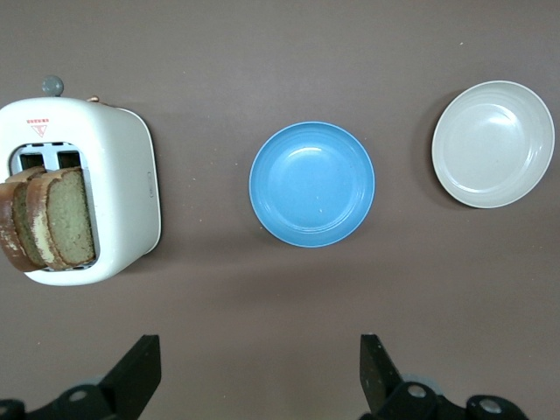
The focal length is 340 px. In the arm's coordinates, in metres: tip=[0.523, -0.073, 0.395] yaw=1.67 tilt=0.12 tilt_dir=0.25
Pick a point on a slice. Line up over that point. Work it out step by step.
Slice: pixel (57, 203)
Spot straight below the gripper: (272, 203)
Gap right in the image ≈ -0.221 m
Gap up in the image ≈ 0.040 m
Image right, in the arm's axes = (cos(yaw), sin(yaw)) = (cos(1.67), sin(1.67)) = (-0.099, 0.995)
Image up, in the arm's axes = (-sin(yaw), cos(yaw)) = (-0.995, -0.099)
Move = gap right · image right + gap up · image up = -0.221 · (-0.099, 0.995) + 0.040 · (-0.995, -0.099) = (-0.018, -0.224) m
Goal = tip + move = (0.523, -0.073) + (-0.018, -0.224) = (0.505, -0.297) m
Distance to move = √((-0.018)² + (-0.224)²) = 0.225 m
Lined up before the move (within 0.02 m)? 0.225 ≥ 0.02, so no
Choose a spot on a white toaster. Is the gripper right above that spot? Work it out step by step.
White toaster: pixel (57, 133)
Spot straight below the gripper: (272, 203)
Gap right in the image ≈ -0.236 m
Gap up in the image ≈ 0.113 m
Image right, in the arm's axes = (cos(yaw), sin(yaw)) = (cos(1.67), sin(1.67)) = (-0.099, 0.995)
Image up, in the arm's axes = (-sin(yaw), cos(yaw)) = (-0.995, -0.099)
Move = gap right · image right + gap up · image up = -0.236 · (-0.099, 0.995) + 0.113 · (-0.995, -0.099) = (-0.089, -0.246) m
Goal = tip + move = (0.523, -0.073) + (-0.089, -0.246) = (0.434, -0.319) m
Distance to move = √((-0.089)² + (-0.246)²) = 0.262 m
Lined up (within 0.02 m)? 0.262 ≥ 0.02, so no
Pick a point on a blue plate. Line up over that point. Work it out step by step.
Blue plate: pixel (311, 179)
Spot straight below the gripper: (272, 203)
Gap right in the image ≈ 0.065 m
Gap up in the image ≈ 0.036 m
Image right, in the arm's axes = (cos(yaw), sin(yaw)) = (cos(1.67), sin(1.67)) = (-0.099, 0.995)
Image up, in the arm's axes = (-sin(yaw), cos(yaw)) = (-0.995, -0.099)
Move = gap right · image right + gap up · image up = 0.065 · (-0.099, 0.995) + 0.036 · (-0.995, -0.099) = (-0.042, 0.061) m
Goal = tip + move = (0.523, -0.073) + (-0.042, 0.061) = (0.481, -0.012) m
Distance to move = √((-0.042)² + 0.061²) = 0.074 m
Lined up before the move (within 0.02 m)? 0.074 ≥ 0.02, so no
